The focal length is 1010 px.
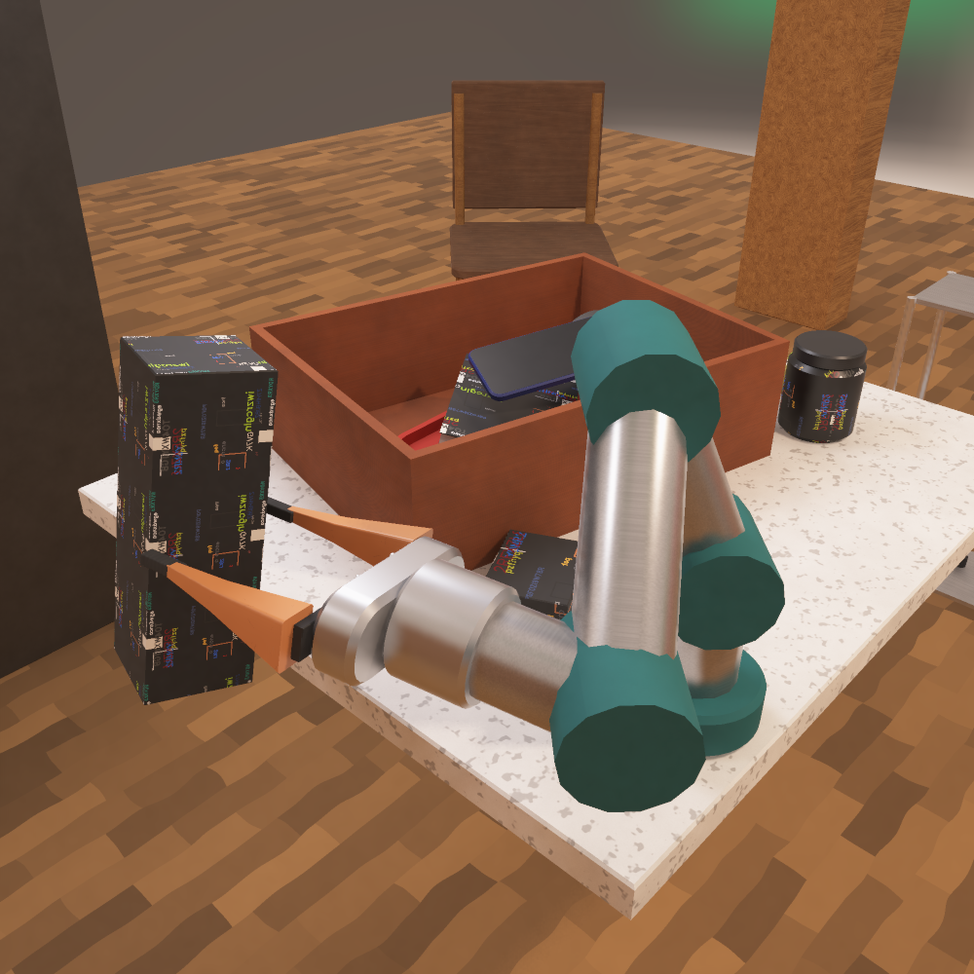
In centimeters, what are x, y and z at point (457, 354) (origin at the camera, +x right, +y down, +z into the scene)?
(-3.2, -14.3, 108.9)

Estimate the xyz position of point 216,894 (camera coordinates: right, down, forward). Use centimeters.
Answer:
(-41.2, 62.1, 154.7)

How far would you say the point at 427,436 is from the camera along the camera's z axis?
1.00 metres

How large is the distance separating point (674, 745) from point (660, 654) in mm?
45

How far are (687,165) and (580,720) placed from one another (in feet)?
17.76

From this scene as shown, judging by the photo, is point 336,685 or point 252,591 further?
point 336,685

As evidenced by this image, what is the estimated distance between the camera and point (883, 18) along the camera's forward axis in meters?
2.96

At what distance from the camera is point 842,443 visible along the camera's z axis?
1.01 metres

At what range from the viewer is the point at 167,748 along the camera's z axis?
1804 millimetres

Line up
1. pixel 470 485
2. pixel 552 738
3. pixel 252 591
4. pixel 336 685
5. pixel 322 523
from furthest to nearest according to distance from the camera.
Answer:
pixel 470 485, pixel 336 685, pixel 322 523, pixel 252 591, pixel 552 738

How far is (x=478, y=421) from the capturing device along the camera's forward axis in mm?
906

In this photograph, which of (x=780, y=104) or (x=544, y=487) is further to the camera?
(x=780, y=104)

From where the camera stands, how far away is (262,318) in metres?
3.54

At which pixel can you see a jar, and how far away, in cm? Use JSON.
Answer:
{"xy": [822, 386], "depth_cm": 97.4}

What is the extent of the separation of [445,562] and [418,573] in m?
0.02

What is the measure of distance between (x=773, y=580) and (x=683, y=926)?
3.622 ft

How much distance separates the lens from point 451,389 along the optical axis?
43.50 inches

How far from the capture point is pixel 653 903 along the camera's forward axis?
5.048 feet
